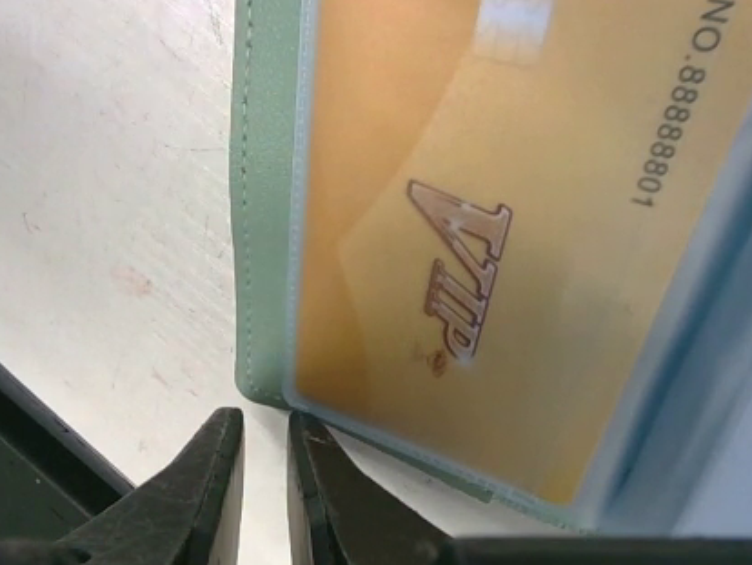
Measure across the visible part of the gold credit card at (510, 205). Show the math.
Physical size ≈ 5.6 cm
Edge pixels: (307, 181), (694, 227)
Size in the image = √((694 − 307)² + (227 − 181)²) = 390 px
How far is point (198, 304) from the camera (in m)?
0.15
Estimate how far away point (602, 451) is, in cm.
11.3
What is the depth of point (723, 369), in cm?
9.7
